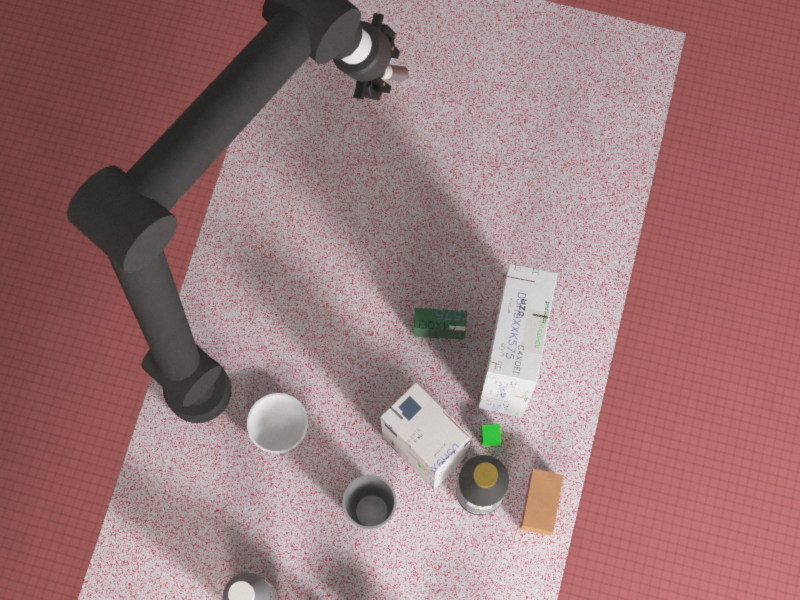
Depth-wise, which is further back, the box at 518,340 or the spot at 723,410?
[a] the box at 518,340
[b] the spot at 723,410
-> [b]
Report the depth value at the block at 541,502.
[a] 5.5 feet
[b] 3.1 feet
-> [a]
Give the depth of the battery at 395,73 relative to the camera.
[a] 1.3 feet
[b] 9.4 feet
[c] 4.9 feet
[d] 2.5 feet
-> [c]
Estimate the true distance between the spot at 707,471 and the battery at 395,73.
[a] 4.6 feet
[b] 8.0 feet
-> [a]
